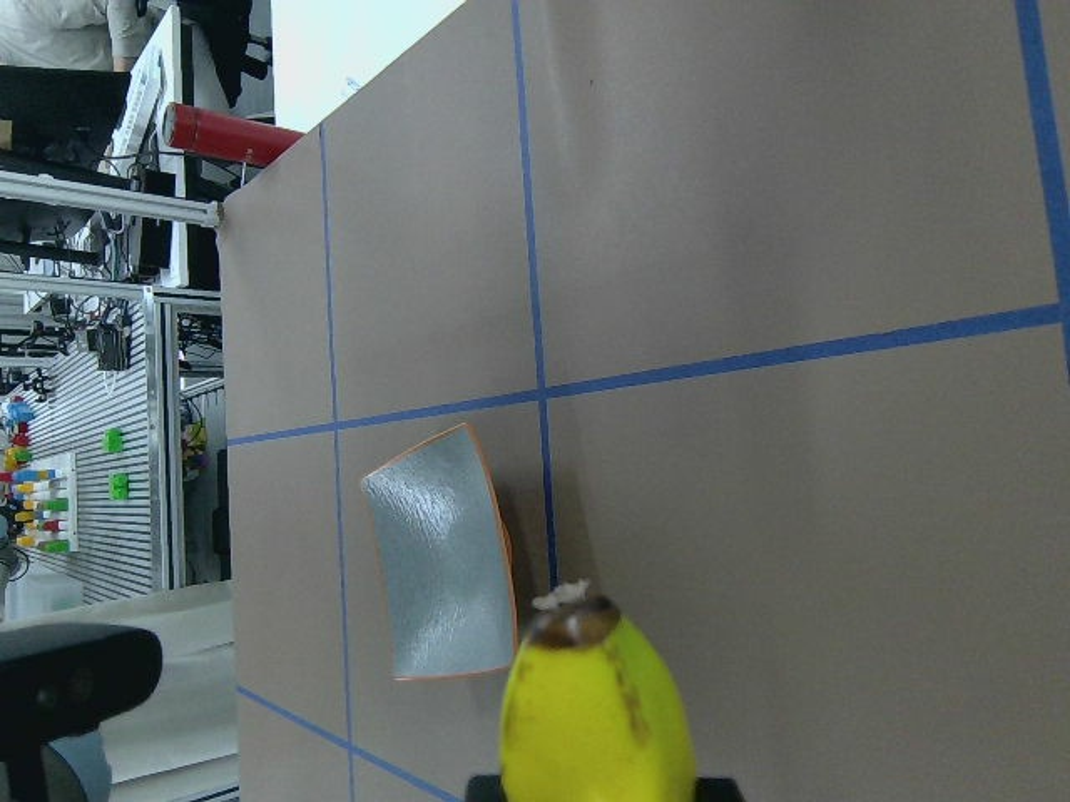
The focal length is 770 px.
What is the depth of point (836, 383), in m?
0.47
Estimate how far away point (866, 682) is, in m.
0.46
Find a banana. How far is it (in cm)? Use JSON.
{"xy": [596, 730], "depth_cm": 13.5}
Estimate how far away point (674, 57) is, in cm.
56.8
